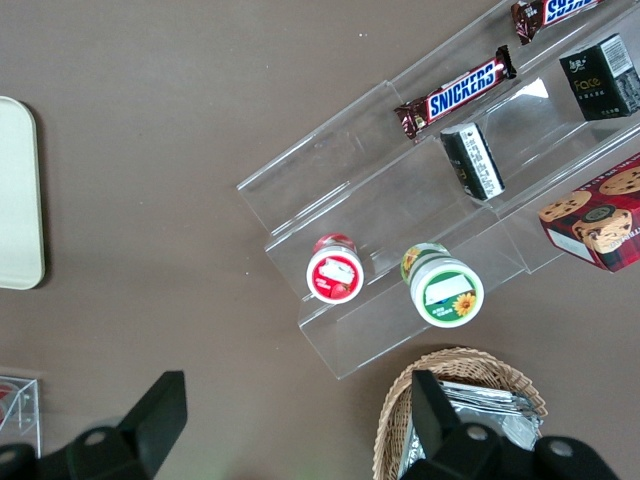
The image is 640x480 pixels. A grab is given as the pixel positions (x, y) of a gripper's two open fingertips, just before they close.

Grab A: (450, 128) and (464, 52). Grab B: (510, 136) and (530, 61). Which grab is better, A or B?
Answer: A

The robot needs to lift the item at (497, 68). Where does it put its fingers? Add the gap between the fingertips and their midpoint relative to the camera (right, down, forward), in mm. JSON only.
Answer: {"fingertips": [[440, 77], [459, 116]], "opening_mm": 53, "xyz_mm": [154, -177, 472]}

